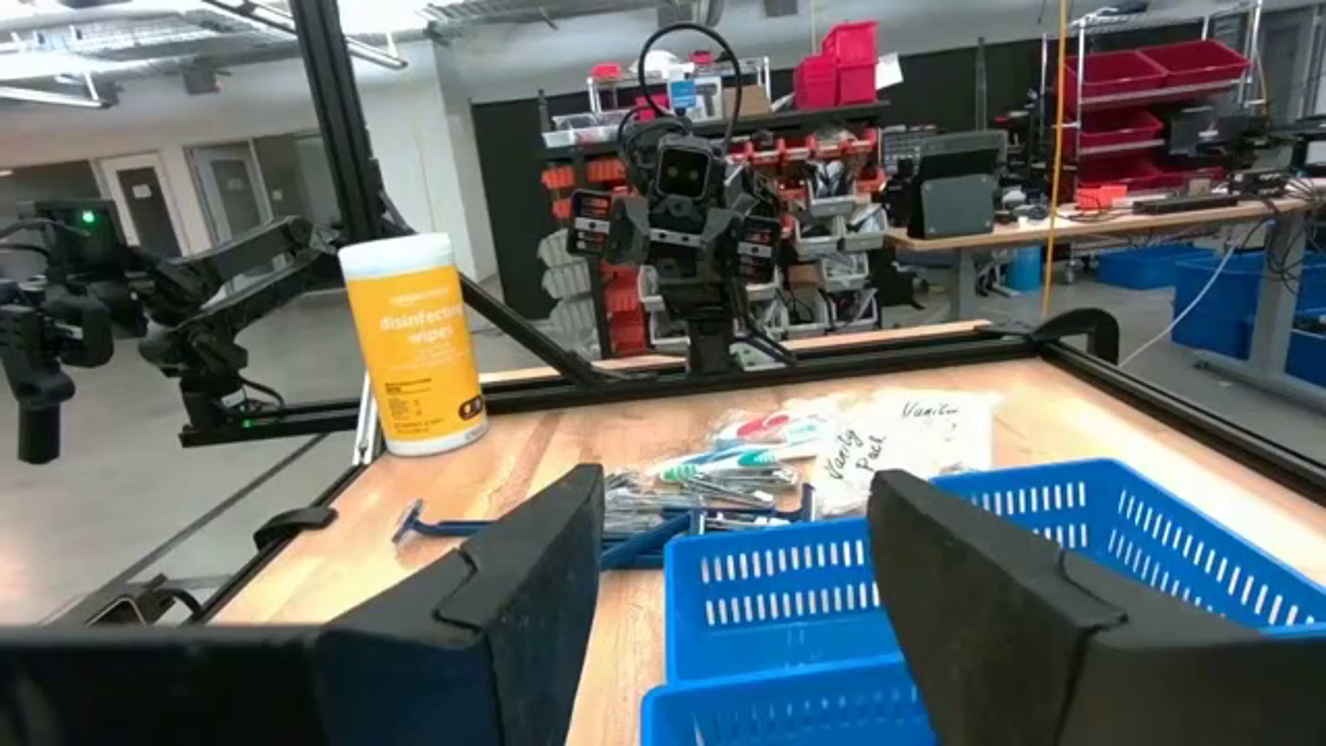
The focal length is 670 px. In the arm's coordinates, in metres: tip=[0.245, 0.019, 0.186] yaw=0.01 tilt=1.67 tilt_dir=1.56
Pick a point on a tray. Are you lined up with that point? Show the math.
Tray: pixel (804, 604)
Spot straight below the gripper: below the image
Offset right in the image ≈ 0.041 m
Offset up in the image ≈ 0.219 m
Image right, in the arm's axes = (cos(yaw), sin(yaw)) = (cos(0.01), sin(0.01)) = (1.000, 0.010)
Image up, in the arm's axes = (-sin(yaw), cos(yaw)) = (-0.010, 1.000)
Move = offset right × image right + offset up × image up = 0.041 × (1.000, 0.010) + 0.219 × (-0.010, 1.000) = (0.039, 0.219) m
Target = tip + move = (0.245, 0.019) + (0.039, 0.219) = (0.284, 0.238) m
Distance to move = √(0.039² + 0.219²) = 0.222 m
Lined up (within 0.02 m)? 0.222 ≥ 0.02, so no
